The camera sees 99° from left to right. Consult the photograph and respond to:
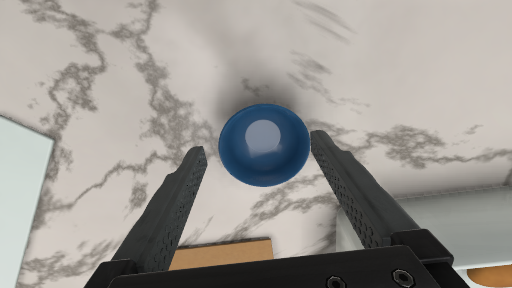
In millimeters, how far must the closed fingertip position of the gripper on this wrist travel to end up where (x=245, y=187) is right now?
96

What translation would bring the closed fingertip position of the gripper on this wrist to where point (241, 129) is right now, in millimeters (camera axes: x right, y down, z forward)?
(-15, -17, 43)

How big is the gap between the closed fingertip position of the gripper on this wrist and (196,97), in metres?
0.084

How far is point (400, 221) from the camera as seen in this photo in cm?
7.6

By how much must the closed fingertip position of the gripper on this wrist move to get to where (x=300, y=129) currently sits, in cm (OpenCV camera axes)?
(3.8, -1.6, 2.4)

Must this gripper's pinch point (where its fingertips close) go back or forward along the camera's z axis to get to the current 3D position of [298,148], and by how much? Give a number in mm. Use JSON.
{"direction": "forward", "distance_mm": 38}

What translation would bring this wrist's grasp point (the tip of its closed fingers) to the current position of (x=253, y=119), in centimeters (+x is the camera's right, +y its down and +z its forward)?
(-0.3, -2.7, 4.0)

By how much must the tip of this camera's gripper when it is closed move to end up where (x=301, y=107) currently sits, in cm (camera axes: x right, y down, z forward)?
(4.3, -3.9, 4.5)

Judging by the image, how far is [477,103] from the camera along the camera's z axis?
214 millimetres

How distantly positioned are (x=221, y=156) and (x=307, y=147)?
7.5 centimetres

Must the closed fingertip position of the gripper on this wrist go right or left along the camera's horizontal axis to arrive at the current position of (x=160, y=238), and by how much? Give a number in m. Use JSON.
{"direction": "left", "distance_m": 0.040}

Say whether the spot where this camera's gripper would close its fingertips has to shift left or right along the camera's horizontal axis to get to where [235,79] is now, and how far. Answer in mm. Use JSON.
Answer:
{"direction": "left", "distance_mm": 20}

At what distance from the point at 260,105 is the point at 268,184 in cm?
7.6

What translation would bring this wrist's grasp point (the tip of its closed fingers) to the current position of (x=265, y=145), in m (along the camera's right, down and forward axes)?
(0.008, -0.002, 0.053)

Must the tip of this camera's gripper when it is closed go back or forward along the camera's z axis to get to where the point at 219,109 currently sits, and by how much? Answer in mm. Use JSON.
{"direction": "forward", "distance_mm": 44}

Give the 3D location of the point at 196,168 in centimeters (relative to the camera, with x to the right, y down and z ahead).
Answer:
(-3.9, 1.6, 14.4)

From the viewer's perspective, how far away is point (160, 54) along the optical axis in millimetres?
191

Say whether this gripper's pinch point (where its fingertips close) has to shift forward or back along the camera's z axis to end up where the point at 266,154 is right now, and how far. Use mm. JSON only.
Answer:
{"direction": "forward", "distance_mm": 56}

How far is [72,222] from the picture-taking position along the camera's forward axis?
10.55 inches

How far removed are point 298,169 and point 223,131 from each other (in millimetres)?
76
